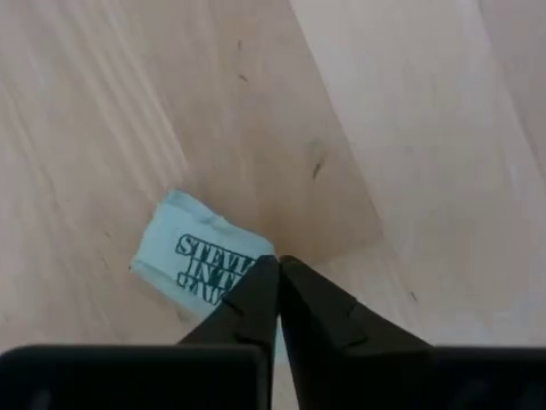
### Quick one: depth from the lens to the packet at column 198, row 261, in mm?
114mm

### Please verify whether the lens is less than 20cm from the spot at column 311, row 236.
yes

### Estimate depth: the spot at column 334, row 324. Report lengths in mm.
66mm

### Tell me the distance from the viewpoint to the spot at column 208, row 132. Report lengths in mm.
114mm

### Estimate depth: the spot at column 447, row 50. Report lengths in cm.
11.0cm

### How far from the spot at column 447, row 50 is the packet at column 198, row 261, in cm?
9.7cm

